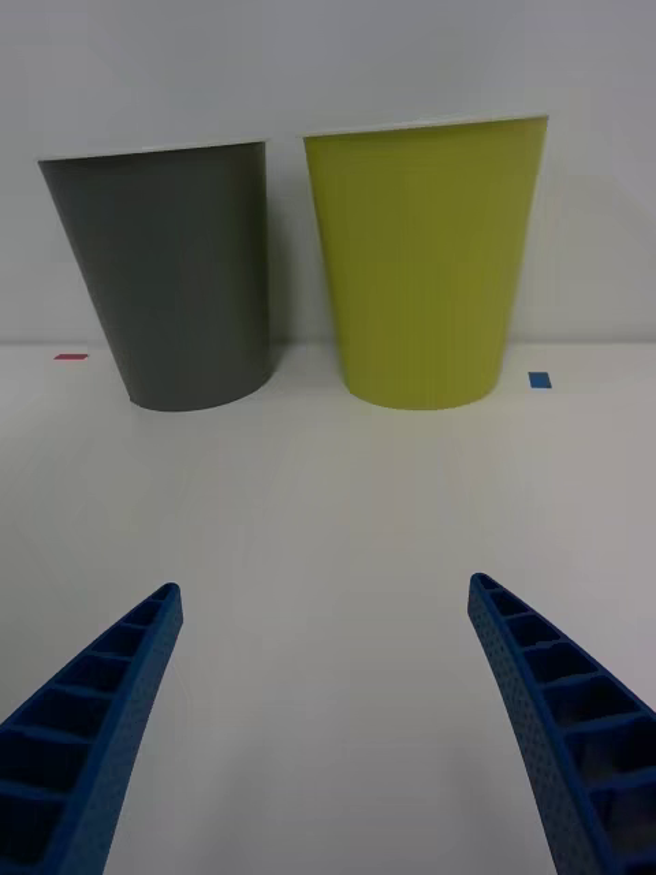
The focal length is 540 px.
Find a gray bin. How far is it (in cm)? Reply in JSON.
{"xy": [176, 268], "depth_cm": 45.1}
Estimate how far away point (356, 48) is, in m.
0.49
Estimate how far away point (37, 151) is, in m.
0.59
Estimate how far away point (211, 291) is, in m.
0.47
